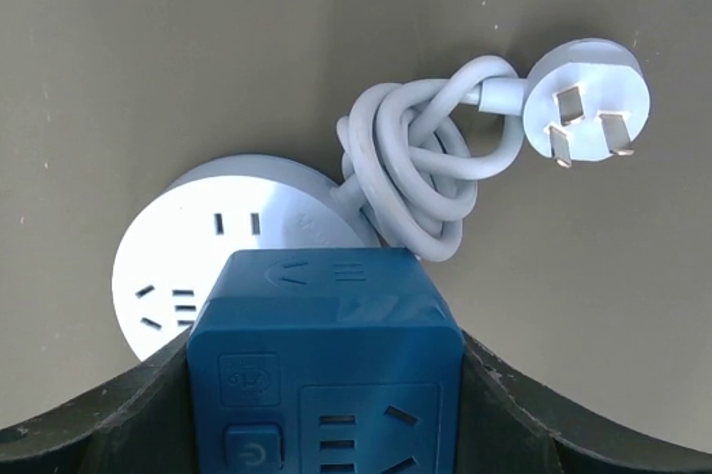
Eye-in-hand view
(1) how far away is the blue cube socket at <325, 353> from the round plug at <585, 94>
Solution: I get 0.119 m.
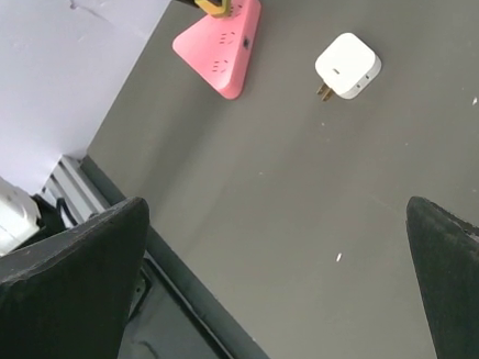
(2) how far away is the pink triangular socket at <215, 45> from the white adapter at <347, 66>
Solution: I get 0.204 m.
